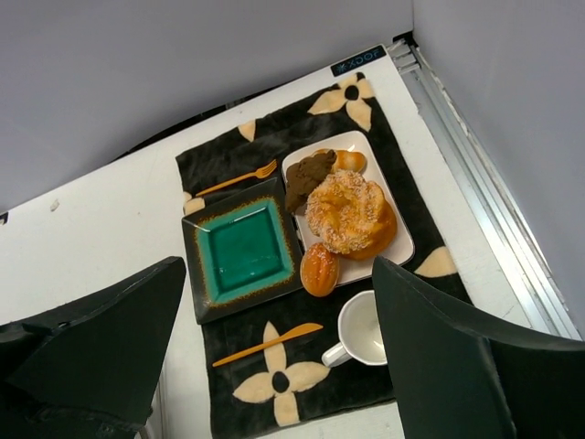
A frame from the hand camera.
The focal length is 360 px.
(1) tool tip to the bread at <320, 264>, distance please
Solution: 357 millimetres
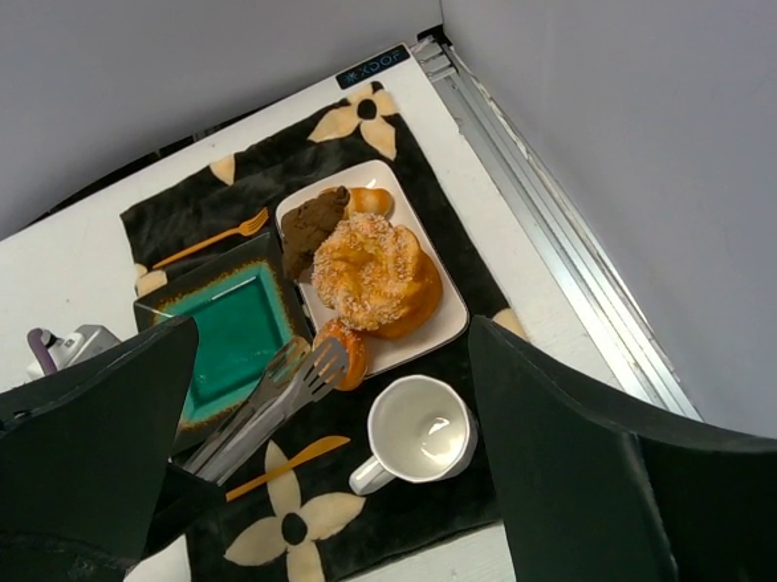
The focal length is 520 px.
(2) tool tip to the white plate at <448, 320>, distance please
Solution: 407 millimetres
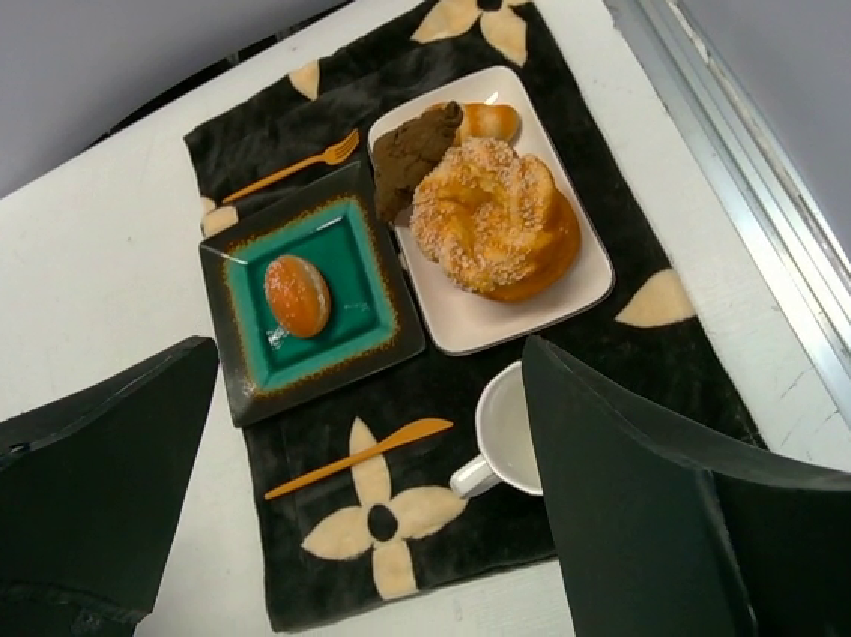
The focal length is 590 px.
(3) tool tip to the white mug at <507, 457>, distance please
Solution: 260 millimetres
